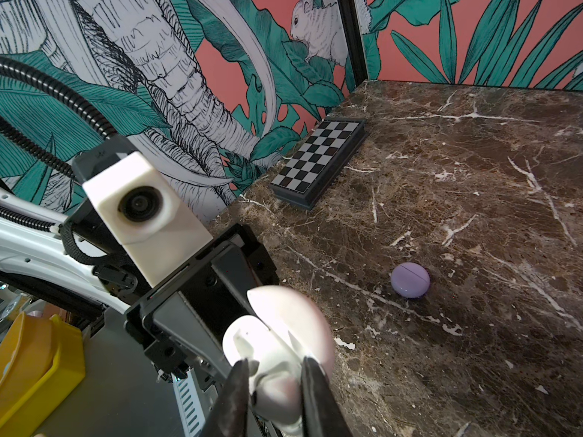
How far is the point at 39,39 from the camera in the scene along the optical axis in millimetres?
413

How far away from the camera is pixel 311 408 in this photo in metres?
0.07

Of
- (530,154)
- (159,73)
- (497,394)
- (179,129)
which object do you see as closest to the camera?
(497,394)

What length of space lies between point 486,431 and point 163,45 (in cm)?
76.0

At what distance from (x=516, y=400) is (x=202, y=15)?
2.524ft

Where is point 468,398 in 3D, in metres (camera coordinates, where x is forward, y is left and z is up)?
(0.289, -0.194, -0.186)

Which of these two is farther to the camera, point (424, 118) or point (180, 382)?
point (424, 118)

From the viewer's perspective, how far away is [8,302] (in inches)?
31.31

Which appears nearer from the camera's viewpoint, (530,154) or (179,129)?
(530,154)

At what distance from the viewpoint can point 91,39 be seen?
1.481 ft

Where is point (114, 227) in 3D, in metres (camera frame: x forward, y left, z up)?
(0.114, 0.085, -0.004)

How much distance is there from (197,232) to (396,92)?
0.71 m

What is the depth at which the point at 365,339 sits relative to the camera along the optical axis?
363 millimetres

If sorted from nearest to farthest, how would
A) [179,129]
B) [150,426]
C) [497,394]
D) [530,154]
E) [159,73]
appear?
[497,394]
[150,426]
[530,154]
[159,73]
[179,129]

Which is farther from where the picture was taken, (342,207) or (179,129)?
(179,129)

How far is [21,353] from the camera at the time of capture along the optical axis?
0.44m

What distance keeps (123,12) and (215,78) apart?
0.656ft

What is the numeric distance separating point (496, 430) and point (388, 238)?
9.85 inches

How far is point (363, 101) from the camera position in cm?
74.5

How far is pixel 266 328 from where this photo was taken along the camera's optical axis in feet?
0.36

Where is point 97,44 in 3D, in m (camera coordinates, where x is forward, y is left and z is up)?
(0.458, 0.369, 0.307)

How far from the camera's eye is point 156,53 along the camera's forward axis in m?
0.52

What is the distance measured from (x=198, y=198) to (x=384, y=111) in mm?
542
